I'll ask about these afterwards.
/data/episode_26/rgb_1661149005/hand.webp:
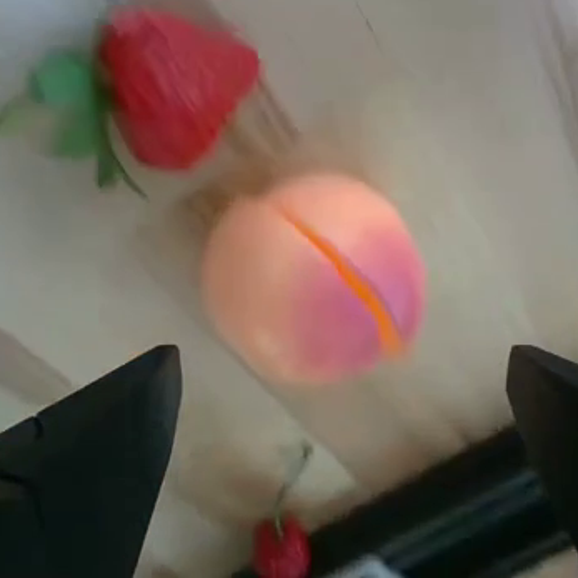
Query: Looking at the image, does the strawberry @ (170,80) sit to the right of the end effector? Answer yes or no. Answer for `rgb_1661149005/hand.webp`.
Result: no
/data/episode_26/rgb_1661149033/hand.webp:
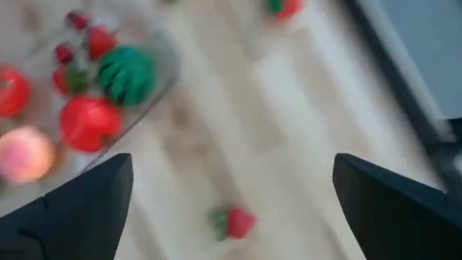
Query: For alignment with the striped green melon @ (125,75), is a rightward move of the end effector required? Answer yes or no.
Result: no
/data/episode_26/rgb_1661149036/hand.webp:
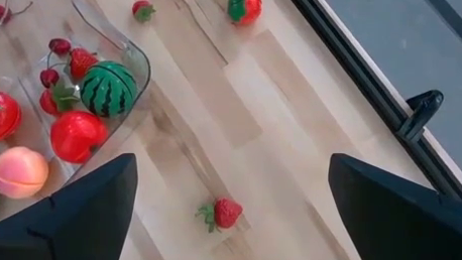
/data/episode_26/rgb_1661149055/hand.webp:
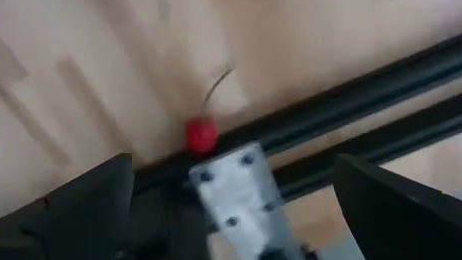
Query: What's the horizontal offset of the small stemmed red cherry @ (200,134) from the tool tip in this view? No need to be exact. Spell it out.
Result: left: two centimetres
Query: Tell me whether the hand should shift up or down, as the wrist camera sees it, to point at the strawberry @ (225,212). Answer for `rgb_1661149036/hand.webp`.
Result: down
